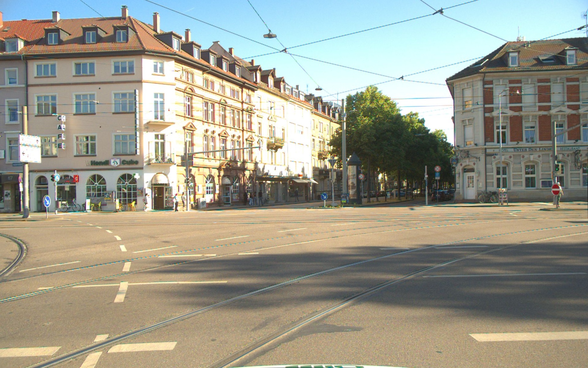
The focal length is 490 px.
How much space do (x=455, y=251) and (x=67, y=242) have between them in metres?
11.2

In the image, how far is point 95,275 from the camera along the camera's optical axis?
29.4 ft

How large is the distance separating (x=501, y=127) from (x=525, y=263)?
38.9 meters

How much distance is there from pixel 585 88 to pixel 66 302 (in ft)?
159

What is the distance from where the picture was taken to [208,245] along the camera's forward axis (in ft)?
44.4

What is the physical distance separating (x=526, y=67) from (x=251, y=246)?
4010cm

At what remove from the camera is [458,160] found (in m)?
46.8

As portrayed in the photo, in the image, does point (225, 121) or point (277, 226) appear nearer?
point (277, 226)

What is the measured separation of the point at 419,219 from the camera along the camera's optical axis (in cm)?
2147

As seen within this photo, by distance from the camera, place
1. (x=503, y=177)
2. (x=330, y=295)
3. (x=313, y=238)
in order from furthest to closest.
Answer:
(x=503, y=177), (x=313, y=238), (x=330, y=295)

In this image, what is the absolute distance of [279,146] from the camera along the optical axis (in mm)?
71706

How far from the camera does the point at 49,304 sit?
6.68 metres

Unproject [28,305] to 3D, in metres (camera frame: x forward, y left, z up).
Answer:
(6.71, 3.67, -1.61)

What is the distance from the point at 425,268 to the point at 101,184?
4706cm

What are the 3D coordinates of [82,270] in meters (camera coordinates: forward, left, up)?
(9.71, 4.24, -1.66)

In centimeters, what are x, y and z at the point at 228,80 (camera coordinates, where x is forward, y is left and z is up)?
(5927, 839, 1143)

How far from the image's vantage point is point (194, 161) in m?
47.5

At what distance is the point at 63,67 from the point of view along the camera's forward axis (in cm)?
4749

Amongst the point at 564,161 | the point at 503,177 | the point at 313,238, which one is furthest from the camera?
the point at 564,161

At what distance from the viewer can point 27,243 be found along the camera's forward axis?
14799 millimetres

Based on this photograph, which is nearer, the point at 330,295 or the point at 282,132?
the point at 330,295

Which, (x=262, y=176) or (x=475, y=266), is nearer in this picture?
(x=475, y=266)

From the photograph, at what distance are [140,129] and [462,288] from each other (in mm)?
43824
